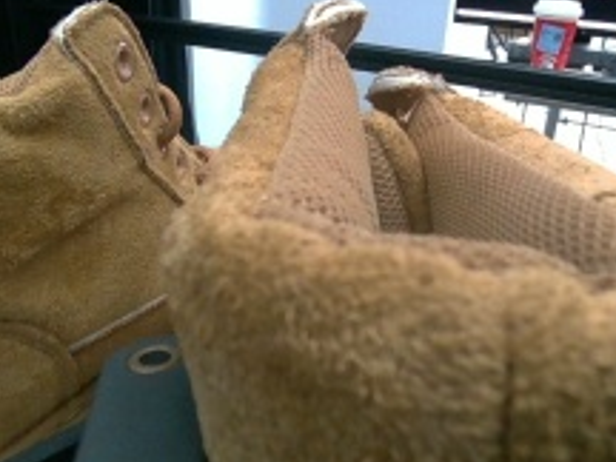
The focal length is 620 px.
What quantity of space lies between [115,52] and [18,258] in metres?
0.05

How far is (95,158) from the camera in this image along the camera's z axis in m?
0.15

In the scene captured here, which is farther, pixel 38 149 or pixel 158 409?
pixel 38 149

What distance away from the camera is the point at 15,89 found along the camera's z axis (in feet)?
0.44

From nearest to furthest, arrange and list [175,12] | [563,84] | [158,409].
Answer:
[158,409] → [563,84] → [175,12]

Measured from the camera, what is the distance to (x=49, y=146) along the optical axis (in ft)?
0.46

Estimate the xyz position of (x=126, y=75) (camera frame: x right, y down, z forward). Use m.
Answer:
(-0.046, -0.039, 0.160)

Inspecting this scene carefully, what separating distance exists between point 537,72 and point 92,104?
858 mm

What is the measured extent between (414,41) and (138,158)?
145.3 cm

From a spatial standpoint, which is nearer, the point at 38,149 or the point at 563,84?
the point at 38,149

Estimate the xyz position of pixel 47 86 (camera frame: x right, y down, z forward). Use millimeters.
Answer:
(-56, -31, 137)

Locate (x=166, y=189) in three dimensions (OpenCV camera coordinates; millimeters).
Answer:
(-41, -12, 187)

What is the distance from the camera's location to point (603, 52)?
1325mm

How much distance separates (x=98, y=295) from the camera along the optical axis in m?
0.17

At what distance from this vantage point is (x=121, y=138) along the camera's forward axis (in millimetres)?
159

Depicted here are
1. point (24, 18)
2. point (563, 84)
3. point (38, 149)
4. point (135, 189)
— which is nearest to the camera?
point (38, 149)

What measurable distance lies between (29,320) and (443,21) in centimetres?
147.3

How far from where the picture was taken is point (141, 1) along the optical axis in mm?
1283

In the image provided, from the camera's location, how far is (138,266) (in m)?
0.18

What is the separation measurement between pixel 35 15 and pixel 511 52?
1074mm

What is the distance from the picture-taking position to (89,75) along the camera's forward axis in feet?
0.48

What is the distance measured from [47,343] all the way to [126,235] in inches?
1.35

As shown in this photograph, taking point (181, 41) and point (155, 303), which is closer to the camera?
point (155, 303)
